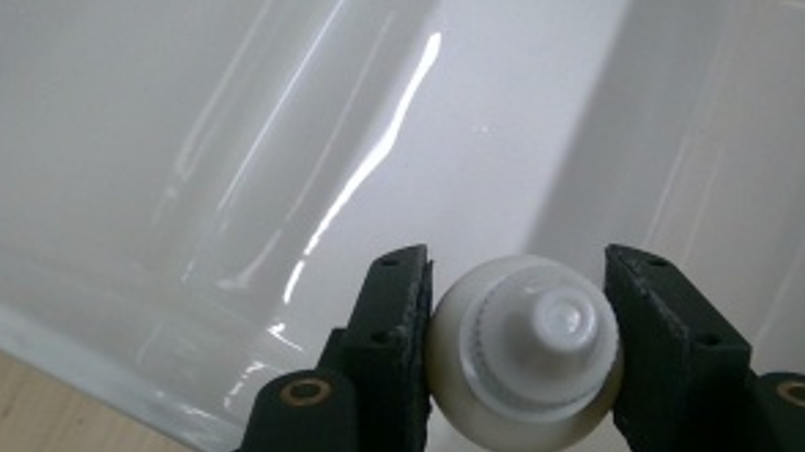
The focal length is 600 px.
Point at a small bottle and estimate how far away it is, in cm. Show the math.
Position in the image: (524, 365)
Edge pixels: (428, 356), (617, 356)
Size in the image = 617 - 428 = 189 px
Physical size: about 2.8 cm
Depth = focal length * physical size / size in the image = 600 * 2.8 / 189 = 8.9 cm
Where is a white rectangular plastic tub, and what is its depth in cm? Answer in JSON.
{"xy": [209, 110], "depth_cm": 21.6}
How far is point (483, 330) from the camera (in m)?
0.085
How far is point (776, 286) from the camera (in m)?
0.216
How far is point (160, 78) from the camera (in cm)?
18.8
